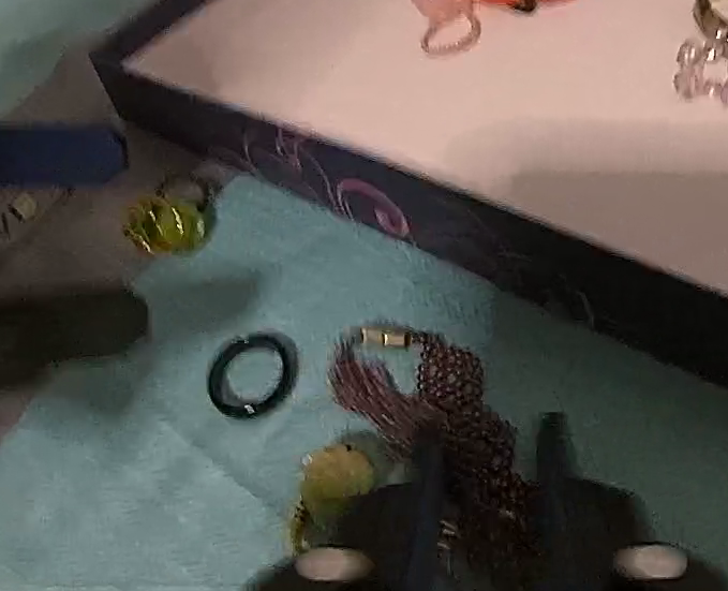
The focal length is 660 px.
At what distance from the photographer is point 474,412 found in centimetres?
13.5

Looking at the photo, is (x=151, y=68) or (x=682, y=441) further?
(x=151, y=68)

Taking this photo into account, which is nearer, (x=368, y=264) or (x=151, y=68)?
(x=368, y=264)

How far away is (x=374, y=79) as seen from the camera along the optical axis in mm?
215

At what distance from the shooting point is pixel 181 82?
24.4cm

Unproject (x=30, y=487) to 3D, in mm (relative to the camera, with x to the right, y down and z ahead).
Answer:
(-92, 51, 156)

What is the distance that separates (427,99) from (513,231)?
0.287 ft

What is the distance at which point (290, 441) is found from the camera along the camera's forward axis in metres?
0.14

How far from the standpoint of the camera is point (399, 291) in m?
0.16

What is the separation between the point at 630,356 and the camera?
13.5 centimetres

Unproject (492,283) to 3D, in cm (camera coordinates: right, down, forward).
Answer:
(3.1, -0.3, 15.6)

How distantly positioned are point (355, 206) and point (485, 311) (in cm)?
4.5

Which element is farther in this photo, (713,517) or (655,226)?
(655,226)

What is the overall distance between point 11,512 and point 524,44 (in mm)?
216

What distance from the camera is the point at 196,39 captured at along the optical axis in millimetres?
251

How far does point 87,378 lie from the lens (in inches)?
6.78

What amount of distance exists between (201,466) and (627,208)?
0.405ft
